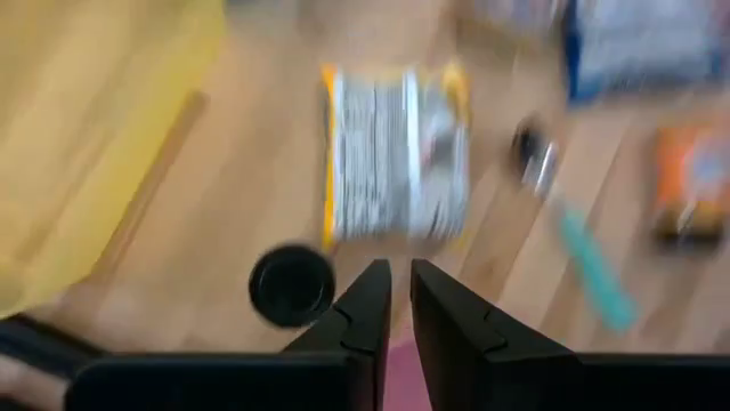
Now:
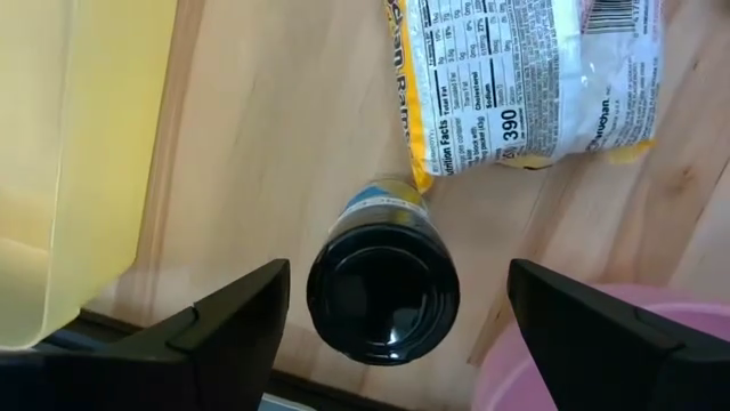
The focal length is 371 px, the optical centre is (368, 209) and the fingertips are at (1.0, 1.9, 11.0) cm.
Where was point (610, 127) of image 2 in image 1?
[440, 223]
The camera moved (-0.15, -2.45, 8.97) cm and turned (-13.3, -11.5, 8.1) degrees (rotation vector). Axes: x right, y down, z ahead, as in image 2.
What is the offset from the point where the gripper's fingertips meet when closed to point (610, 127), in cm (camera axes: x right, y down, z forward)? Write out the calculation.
In image 1: (440, 223)
Lens distortion: small
With the camera's turn undone = (440, 223) rotated by (13.3, 11.5, -8.1) degrees = (519, 117)
Disparity in x = 519 - 610 = -91 px
Pixels from centre = 519 - 368 = 151 px
Depth = (focal length × move right - pixels from centre × move ahead) / disparity = (371 × (-0.15) - 151 × 8.97) / (-91) = (-55.65 - 1354.47) / (-91) = -1410.12 / (-91) = 15.5 cm
Right of the camera ≈ 10.3 cm
Down from the camera ≈ -3.5 cm
From the fingertips = (right, down, depth) - fingertips = (10.3, -3.5, 15.5) - (1.0, 1.9, 11.0) = (9.3, -5.4, 4.5) cm
Between the fingers? no
